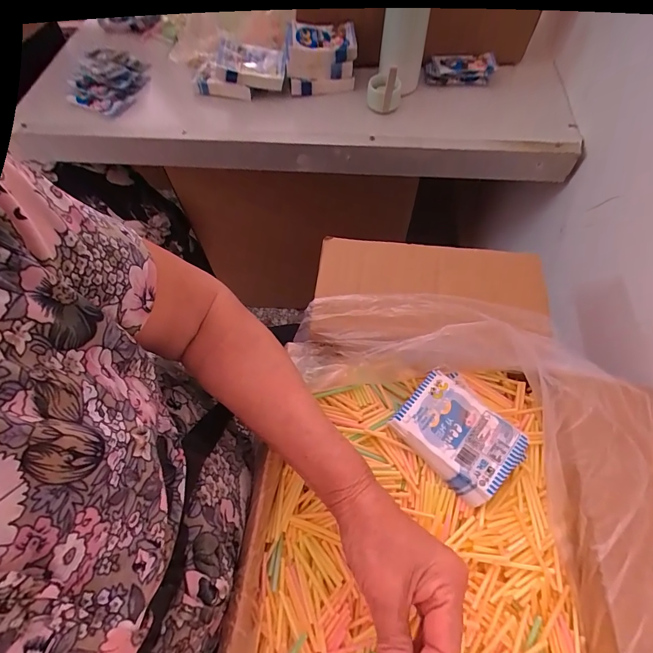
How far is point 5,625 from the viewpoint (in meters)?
0.171

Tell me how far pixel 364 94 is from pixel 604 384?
1.645 feet

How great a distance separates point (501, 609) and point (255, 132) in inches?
25.57

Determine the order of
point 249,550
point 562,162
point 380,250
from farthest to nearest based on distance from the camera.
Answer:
point 562,162 > point 380,250 > point 249,550

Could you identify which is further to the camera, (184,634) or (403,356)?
(403,356)

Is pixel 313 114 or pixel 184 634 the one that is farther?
pixel 313 114

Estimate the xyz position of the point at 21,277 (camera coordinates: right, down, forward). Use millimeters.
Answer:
(-154, -25, 190)

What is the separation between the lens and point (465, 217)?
68.3 centimetres

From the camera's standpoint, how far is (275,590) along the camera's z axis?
0.315 m

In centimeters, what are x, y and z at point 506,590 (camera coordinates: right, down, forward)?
(14.9, 21.8, 31.1)

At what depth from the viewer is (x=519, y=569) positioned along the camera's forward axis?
31.6cm

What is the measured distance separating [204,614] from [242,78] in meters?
0.665

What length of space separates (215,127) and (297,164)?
16.1cm

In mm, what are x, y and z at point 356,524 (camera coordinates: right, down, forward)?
(21, 138, 263)

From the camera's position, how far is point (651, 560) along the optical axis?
0.961ft

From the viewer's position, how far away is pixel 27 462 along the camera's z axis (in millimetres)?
176

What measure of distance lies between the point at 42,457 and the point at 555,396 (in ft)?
1.156

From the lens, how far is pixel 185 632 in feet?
0.862

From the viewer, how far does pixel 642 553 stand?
0.964ft

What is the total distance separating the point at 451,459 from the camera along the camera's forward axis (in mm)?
340

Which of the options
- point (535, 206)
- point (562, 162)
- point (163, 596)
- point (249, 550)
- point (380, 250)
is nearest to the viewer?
point (163, 596)

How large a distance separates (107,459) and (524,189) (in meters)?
0.645

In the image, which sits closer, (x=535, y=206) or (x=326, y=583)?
(x=326, y=583)
